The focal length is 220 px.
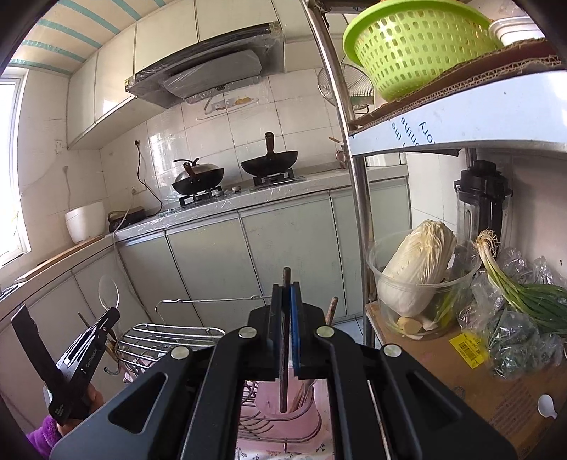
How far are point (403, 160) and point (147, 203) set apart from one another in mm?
1733

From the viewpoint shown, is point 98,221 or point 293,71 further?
point 293,71

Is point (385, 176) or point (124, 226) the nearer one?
point (385, 176)

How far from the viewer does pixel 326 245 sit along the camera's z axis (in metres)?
0.961

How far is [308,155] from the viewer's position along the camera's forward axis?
4.502ft

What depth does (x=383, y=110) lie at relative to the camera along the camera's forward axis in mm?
225

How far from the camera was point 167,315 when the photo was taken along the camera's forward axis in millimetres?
1102

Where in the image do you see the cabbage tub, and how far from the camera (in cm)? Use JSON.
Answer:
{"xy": [418, 280], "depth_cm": 32.0}

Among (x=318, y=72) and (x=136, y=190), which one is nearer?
(x=318, y=72)

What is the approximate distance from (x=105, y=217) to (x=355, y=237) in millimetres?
1554

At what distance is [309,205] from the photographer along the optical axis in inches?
35.85

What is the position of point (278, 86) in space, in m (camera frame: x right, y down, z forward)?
(-0.045, -1.000, 1.241)

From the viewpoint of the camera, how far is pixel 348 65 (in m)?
0.402

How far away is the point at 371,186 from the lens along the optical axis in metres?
0.880

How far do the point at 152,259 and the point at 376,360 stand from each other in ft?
3.887

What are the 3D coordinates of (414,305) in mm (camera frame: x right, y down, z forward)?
(229, 127, 321)

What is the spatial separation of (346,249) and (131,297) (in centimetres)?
122.0

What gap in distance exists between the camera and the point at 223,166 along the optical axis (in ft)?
4.612
